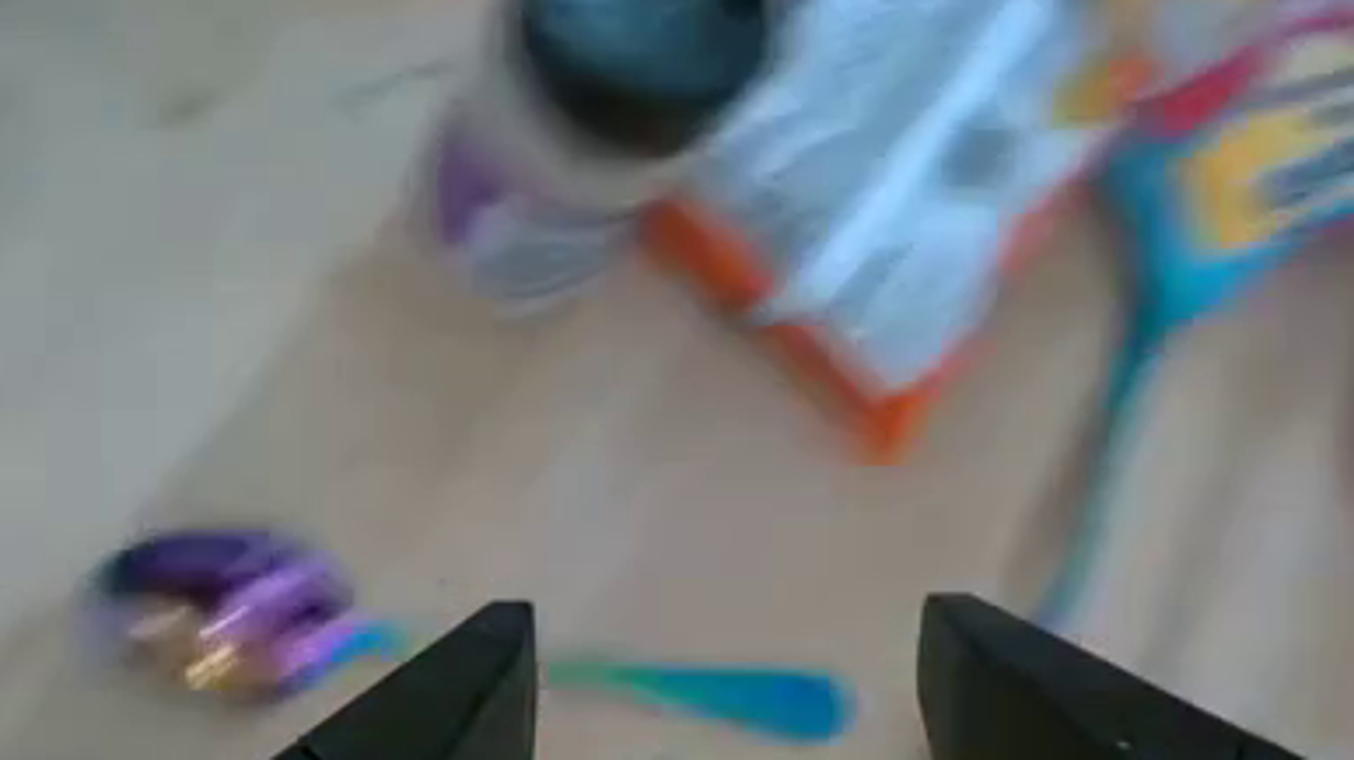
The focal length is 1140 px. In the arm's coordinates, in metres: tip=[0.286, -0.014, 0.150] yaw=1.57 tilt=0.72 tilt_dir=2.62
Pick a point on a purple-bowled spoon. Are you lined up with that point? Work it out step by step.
Purple-bowled spoon: pixel (243, 607)
Where the gripper would land if lowered straight down: (384, 696)
Offset right in the image ~ -0.032 m
Offset up in the image ~ 0.016 m
Image right, in the arm's axes = (cos(yaw), sin(yaw)) = (cos(1.57), sin(1.57)) = (0.001, 1.000)
Image up, in the arm's axes = (-sin(yaw), cos(yaw)) = (-1.000, 0.001)
Move = offset right * image right + offset up * image up = -0.032 * (0.001, 1.000) + 0.016 * (-1.000, 0.001) = (-0.016, -0.032) m
New position = tip + move = (0.286, -0.014) + (-0.016, -0.032) = (0.270, -0.046) m
Length of the move = sqrt((-0.016)**2 + (-0.032)**2) = 0.036 m
Lined up (within 0.02 m)? 0.036 >= 0.02, so no
